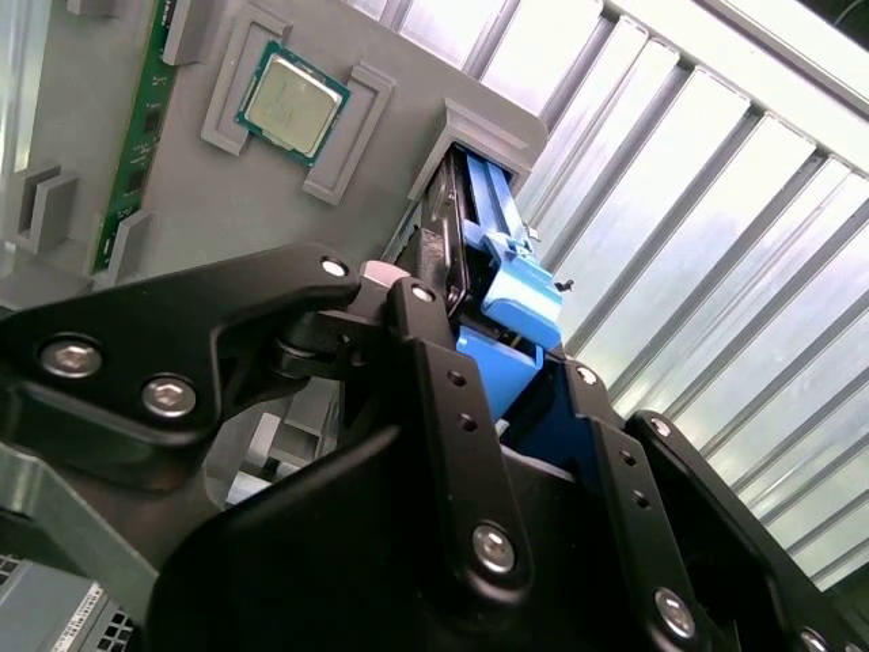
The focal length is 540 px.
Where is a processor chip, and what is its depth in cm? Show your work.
Position in the image: (291, 107)
Opposite edges: (253, 80), (332, 128)
Apparent size = sqrt((332 - 253)^2 + (128 - 80)^2) = 92 px
Real size: about 3.6 cm
Distance = focal length * real size / apparent size = 540 * 3.6 / 92 = 21.1 cm
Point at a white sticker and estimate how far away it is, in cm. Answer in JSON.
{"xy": [83, 617], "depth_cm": 24.2}
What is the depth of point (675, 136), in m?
0.244
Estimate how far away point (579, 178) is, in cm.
25.5
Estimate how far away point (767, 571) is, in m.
0.083
